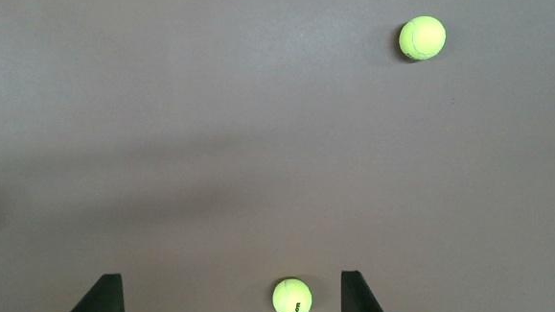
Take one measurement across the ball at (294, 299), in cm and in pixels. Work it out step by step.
Real size ≈ 7.1 cm
Opposite edges: (271, 299), (312, 299)
Size in pixels = 312 - 271 = 41 px
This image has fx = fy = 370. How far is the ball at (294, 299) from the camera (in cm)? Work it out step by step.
Distance from the camera = focal length × real size / size in pixels = 370 × 7.1 / 41 = 64.1 cm
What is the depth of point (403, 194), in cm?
66.3
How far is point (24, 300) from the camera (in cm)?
68.6
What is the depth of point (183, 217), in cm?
66.4
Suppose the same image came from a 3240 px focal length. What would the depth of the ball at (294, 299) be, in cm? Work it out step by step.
Distance from the camera = focal length × real size / size in pixels = 3240 × 7.1 / 41 = 561.1 cm
